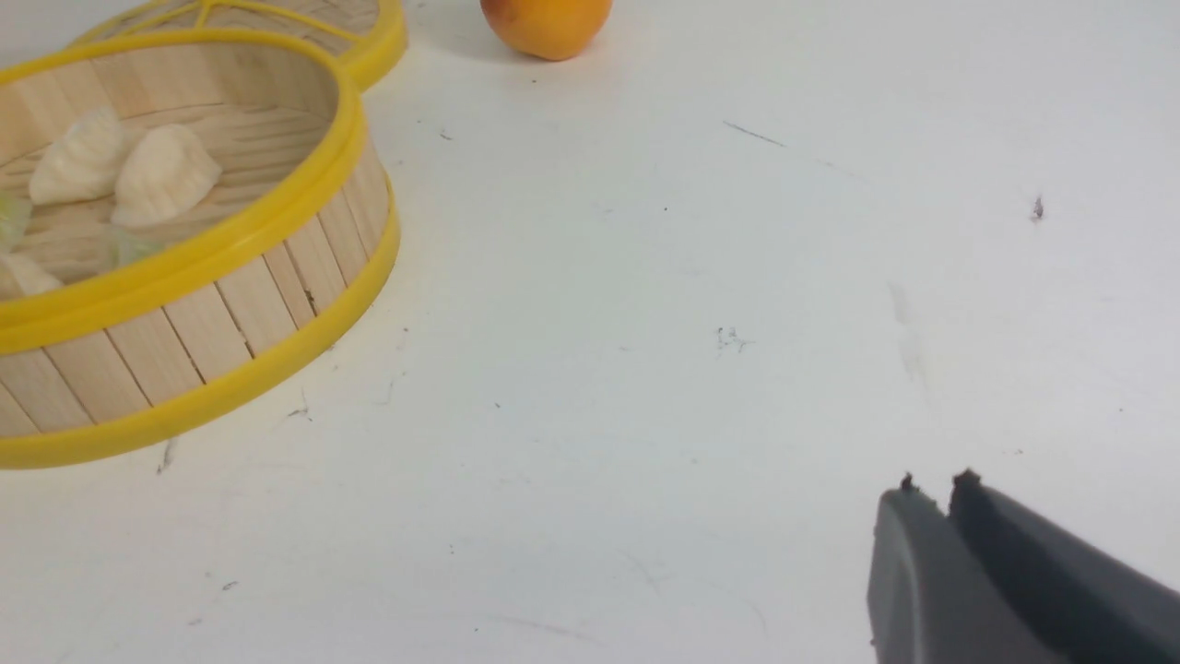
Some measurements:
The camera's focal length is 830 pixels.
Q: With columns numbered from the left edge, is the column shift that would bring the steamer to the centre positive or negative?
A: Positive
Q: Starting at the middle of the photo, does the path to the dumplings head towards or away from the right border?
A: Away from
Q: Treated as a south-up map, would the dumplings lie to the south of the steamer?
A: Yes
